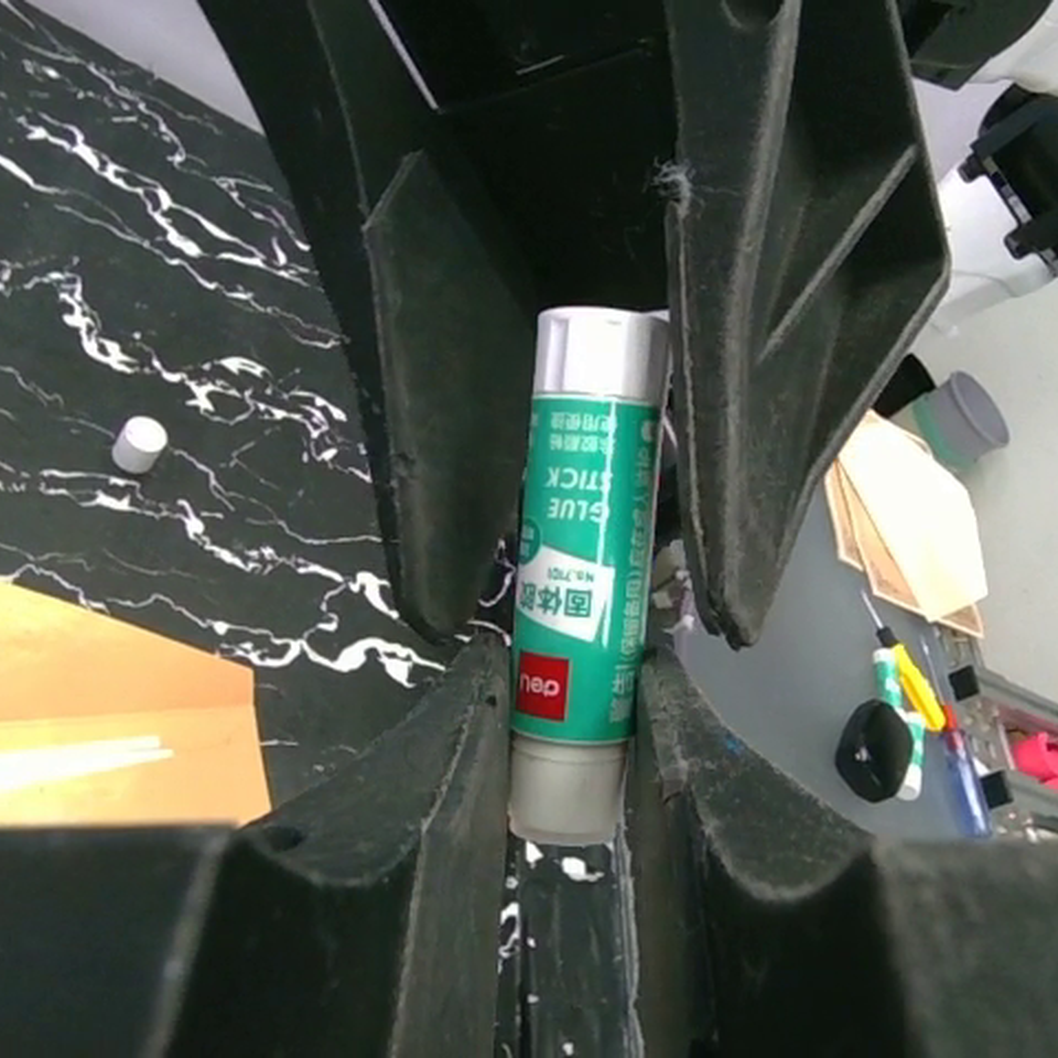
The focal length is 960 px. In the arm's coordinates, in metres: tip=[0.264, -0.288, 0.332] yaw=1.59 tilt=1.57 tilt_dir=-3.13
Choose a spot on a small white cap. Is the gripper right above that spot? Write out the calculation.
Small white cap: at (567, 776)
Spot straight below the gripper: (571, 651)
Offset right in the image ≈ -0.001 m
Offset up in the image ≈ -0.023 m
Image right, in the arm's axes = (cos(yaw), sin(yaw)) = (cos(1.59), sin(1.59)) = (-0.019, 1.000)
Image up, in the arm's axes = (-sin(yaw), cos(yaw)) = (-1.000, -0.019)
Move = offset right × image right + offset up × image up = -0.001 × (-0.019, 1.000) + (-0.023) × (-1.000, -0.019) = (0.023, -0.001) m
Target = tip + move = (0.264, -0.288) + (0.023, -0.001) = (0.287, -0.289) m
Distance to move = √(0.023² + (-0.001)²) = 0.023 m
Lined up (within 0.02 m)? 0.023 ≥ 0.02, so no
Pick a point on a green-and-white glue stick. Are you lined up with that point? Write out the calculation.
Green-and-white glue stick: at (600, 369)
Spot straight below the gripper: (571, 651)
Offset right in the image ≈ -0.022 m, ignoring height (the point only appears right of the landing spot because of the viewpoint)
Offset up in the image ≈ 0.018 m
Image right, in the arm's axes = (cos(yaw), sin(yaw)) = (cos(1.59), sin(1.59)) = (-0.019, 1.000)
Image up, in the arm's axes = (-sin(yaw), cos(yaw)) = (-1.000, -0.019)
Move = offset right × image right + offset up × image up = -0.022 × (-0.019, 1.000) + 0.018 × (-1.000, -0.019) = (-0.018, -0.022) m
Target = tip + move = (0.264, -0.288) + (-0.018, -0.022) = (0.246, -0.310) m
Distance to move = √((-0.018)² + (-0.022)²) = 0.028 m
Lined up (within 0.02 m)? 0.028 ≥ 0.02, so no
